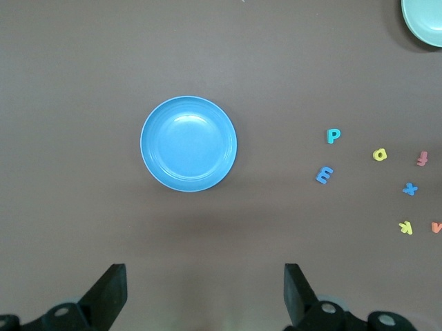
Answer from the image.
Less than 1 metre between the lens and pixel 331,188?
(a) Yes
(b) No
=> a
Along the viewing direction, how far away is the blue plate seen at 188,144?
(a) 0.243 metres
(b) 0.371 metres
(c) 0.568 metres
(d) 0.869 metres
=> c
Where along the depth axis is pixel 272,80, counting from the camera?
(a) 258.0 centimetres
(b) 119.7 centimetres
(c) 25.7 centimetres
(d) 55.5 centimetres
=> d
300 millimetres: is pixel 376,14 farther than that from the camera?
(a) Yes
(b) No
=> a
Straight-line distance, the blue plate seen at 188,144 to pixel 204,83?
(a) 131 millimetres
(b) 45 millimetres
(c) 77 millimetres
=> a
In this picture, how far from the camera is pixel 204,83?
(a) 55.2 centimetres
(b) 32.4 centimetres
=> a
